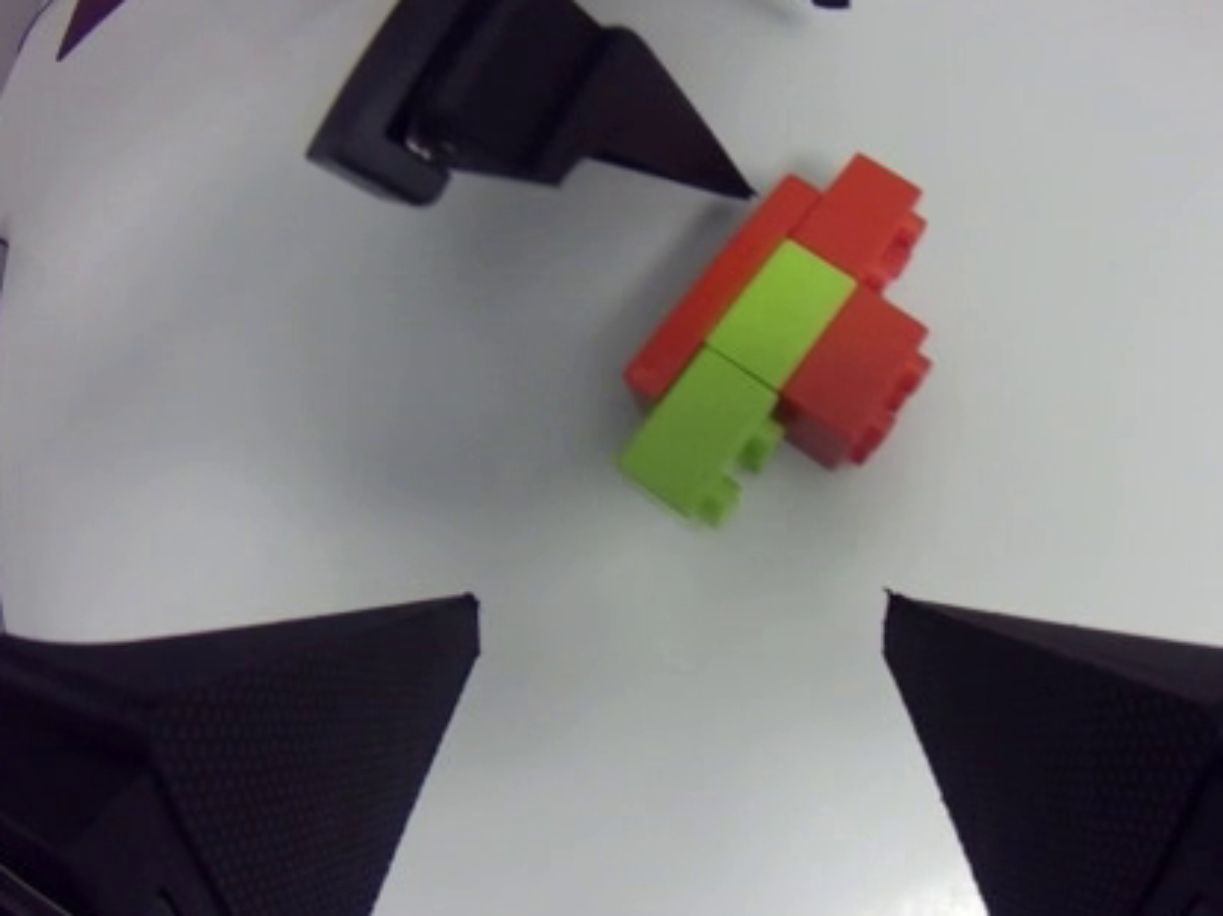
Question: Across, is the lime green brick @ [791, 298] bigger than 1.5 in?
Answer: no

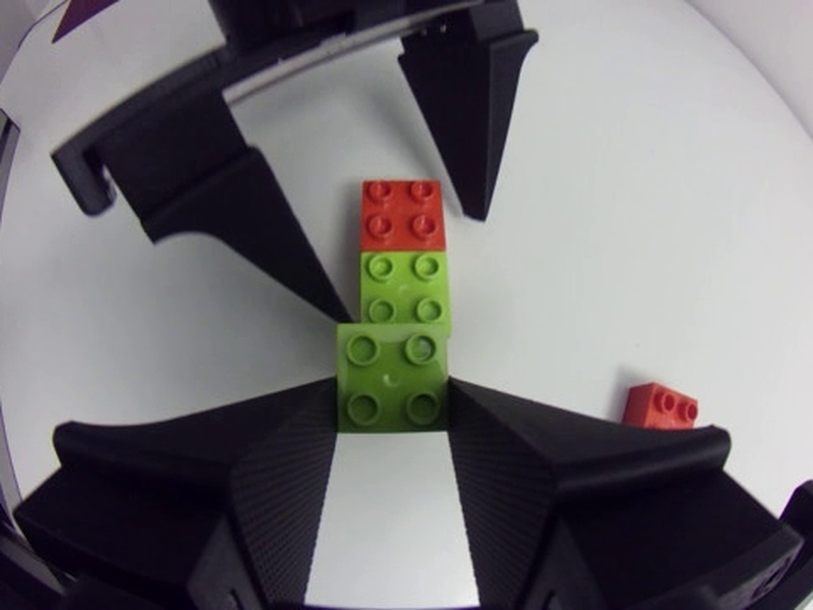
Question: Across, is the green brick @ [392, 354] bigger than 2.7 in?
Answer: no

